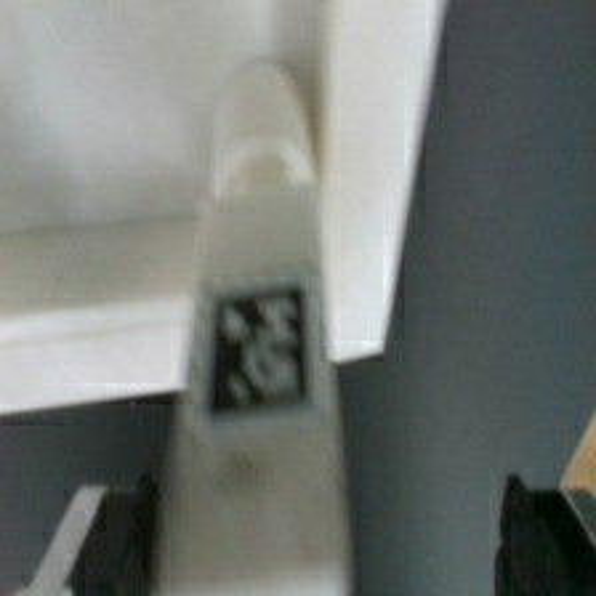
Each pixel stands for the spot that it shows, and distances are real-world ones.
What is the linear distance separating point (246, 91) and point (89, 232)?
0.220 ft

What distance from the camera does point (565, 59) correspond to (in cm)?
15.6

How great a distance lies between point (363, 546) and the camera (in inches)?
11.52

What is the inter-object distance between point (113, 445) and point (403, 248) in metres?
0.153

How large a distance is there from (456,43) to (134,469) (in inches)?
7.55

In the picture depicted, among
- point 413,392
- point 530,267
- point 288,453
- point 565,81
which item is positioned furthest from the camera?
point 413,392

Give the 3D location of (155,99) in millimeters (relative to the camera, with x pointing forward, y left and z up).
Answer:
(140, 49, 36)

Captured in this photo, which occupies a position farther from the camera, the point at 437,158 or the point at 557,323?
the point at 557,323

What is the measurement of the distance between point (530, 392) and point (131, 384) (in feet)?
0.694

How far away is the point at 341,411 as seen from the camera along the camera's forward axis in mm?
226

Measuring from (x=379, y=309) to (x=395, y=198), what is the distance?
2.9cm

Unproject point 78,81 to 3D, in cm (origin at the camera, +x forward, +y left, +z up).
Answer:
(13.5, 7.1, 3.8)

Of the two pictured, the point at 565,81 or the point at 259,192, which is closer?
the point at 259,192

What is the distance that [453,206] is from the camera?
7.00 inches

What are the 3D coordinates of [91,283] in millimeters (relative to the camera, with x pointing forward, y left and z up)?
(142, 71, 2)

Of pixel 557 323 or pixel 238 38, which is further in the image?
pixel 557 323

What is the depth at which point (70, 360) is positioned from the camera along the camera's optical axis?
14.5 cm

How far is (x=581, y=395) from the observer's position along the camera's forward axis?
0.816 ft

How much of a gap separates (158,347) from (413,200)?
0.105 m

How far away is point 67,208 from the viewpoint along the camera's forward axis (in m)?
0.151

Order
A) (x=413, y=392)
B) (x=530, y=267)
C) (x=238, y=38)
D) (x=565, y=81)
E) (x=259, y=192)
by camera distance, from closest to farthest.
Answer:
(x=259, y=192) < (x=238, y=38) < (x=565, y=81) < (x=530, y=267) < (x=413, y=392)

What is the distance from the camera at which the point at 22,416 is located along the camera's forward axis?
198mm

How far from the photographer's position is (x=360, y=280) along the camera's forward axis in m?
0.149
